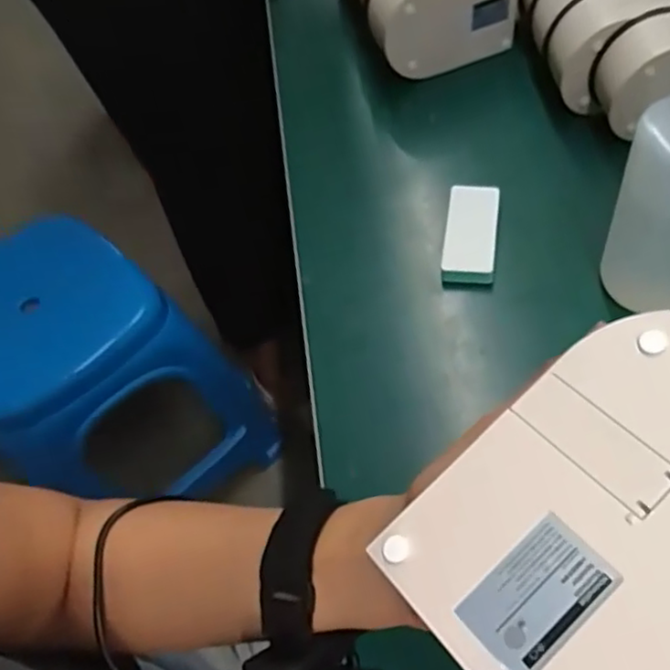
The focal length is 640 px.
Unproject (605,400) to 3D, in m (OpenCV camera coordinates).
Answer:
(0.087, 0.021, 0.193)

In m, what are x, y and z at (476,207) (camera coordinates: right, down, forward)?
(0.122, -0.103, 0.530)

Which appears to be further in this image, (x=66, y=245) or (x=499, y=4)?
(x=66, y=245)

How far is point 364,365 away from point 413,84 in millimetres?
318

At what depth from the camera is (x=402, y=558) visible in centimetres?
19.3

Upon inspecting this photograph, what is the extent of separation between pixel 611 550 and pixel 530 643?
3.4 cm

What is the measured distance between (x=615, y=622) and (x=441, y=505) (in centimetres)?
6.1

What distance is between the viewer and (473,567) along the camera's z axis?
18.4cm

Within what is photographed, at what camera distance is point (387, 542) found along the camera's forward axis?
0.645ft

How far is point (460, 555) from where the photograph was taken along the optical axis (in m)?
0.19

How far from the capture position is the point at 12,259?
0.97m

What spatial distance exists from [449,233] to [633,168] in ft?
0.56

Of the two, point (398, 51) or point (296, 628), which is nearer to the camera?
point (296, 628)

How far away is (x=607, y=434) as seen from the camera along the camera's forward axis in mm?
187

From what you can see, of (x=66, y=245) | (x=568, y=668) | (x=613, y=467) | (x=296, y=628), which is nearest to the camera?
(x=568, y=668)

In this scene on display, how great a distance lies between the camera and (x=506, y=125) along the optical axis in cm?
59.1

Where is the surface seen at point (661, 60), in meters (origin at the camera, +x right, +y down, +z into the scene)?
(0.255, -0.211, 0.480)

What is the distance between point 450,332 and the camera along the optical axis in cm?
49.4

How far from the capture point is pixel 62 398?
906 millimetres

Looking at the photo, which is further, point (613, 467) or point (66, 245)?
point (66, 245)

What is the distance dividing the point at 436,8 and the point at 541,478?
518 mm

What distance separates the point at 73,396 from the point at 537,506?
0.82 meters

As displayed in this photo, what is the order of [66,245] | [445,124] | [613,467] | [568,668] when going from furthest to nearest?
1. [66,245]
2. [445,124]
3. [613,467]
4. [568,668]
